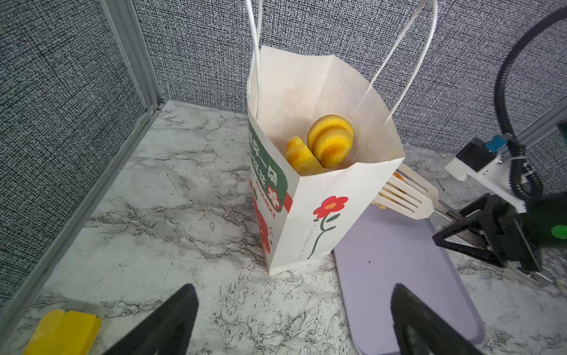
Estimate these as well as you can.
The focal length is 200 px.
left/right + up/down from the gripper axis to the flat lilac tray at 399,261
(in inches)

right by 8.9 inches and down by 9.2 inches

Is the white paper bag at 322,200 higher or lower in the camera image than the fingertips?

higher

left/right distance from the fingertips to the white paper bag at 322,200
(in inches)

right by 1.2 inches

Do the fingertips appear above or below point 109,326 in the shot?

above

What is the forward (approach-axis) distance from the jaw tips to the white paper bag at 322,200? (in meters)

0.096 meters

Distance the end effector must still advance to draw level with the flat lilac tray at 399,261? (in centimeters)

23.2 centimeters

